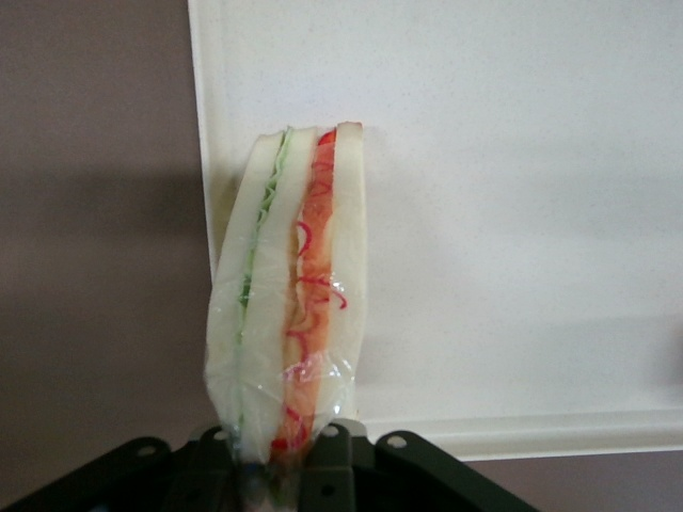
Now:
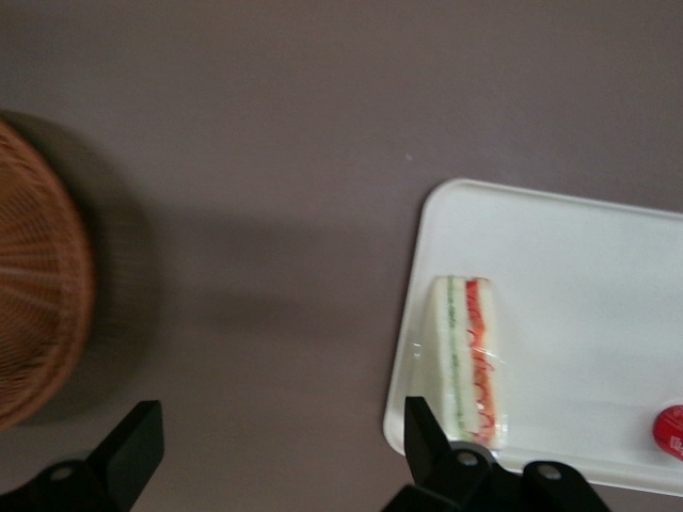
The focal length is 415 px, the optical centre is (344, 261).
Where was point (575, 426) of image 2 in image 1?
[564, 367]
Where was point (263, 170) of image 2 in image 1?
out of view
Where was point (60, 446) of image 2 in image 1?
out of view
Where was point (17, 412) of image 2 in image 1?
out of view
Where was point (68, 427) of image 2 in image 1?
out of view
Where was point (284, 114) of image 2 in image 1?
out of view
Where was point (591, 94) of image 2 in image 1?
out of view
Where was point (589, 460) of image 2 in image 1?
[592, 416]
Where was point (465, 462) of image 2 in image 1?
on the gripper
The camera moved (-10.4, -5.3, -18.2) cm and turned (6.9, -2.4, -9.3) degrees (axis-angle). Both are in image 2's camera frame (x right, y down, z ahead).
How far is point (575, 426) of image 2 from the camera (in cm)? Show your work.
In image 1: (564, 367)
Lens distortion: small
Without the rotation = (564, 367) rotated by (-6.9, 2.4, 9.3) degrees = (572, 464)
Disparity in y = 464 − 426 = 38 px
Pixels from centre = 464 − 261 = 203 px
Depth = (focal length × move down − pixels from centre × move ahead) ÷ disparity = (415 × (-5.3) − 203 × (-18.2)) ÷ 38 = (-2199.5 − (-3694.6)) ÷ 38 = 1495.1 ÷ 38 = 39.3 cm
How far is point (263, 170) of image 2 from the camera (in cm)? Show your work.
In image 1: out of view, so can't triangulate
Depth ≈ 36.7 cm
